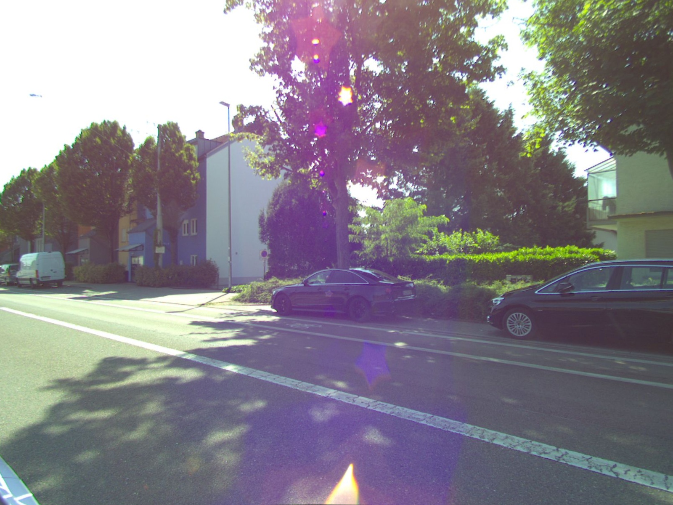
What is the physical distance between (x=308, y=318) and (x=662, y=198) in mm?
14031

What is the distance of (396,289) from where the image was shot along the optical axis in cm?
1094

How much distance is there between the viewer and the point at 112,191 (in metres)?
32.7

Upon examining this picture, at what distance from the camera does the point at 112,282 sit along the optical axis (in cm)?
3283

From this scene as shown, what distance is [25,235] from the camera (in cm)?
4773

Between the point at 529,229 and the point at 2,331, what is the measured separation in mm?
34767

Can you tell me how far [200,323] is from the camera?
35.1 ft

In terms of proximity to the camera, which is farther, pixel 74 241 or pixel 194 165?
pixel 74 241

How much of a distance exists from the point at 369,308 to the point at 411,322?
3.92ft

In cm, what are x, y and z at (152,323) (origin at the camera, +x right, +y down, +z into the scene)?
(-470, 177, 1061)

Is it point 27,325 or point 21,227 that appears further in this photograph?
point 21,227

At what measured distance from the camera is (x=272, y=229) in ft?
70.3

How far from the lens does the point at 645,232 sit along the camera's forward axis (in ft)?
53.8

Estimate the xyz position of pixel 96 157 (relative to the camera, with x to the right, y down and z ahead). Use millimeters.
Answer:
(-19007, -7301, 32520)

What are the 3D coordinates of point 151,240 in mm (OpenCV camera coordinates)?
(-14093, -885, 31473)

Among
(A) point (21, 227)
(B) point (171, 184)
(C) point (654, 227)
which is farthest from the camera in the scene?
(A) point (21, 227)

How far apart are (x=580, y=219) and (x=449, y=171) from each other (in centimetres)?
2428

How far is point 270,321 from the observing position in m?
11.5

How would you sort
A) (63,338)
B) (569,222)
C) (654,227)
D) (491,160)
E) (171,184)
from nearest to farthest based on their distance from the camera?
(63,338) → (654,227) → (171,184) → (491,160) → (569,222)

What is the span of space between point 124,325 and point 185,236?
2295 centimetres

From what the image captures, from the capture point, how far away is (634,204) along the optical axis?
16.7 meters

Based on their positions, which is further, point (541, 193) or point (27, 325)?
point (541, 193)

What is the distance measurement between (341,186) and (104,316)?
914cm
